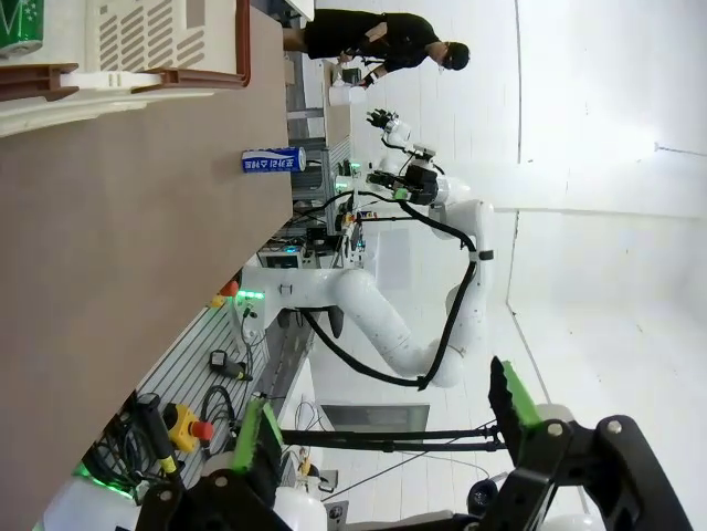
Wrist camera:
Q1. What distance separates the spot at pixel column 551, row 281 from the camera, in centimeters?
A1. Approximately 419.4 centimeters

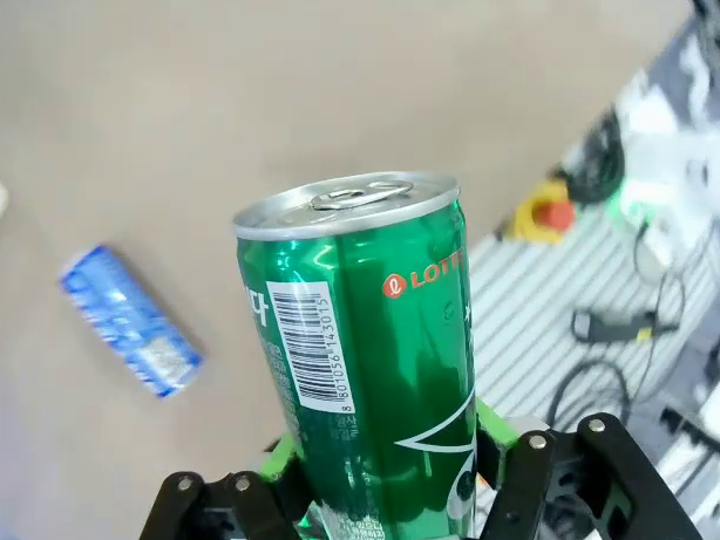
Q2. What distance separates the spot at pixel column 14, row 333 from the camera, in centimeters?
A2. Approximately 32.1 centimeters

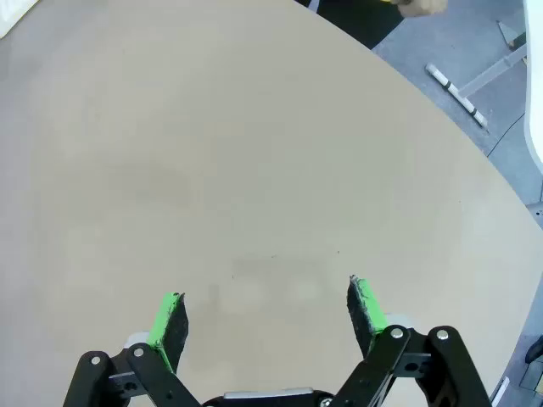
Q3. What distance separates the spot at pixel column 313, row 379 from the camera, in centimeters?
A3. Approximately 25.6 centimeters

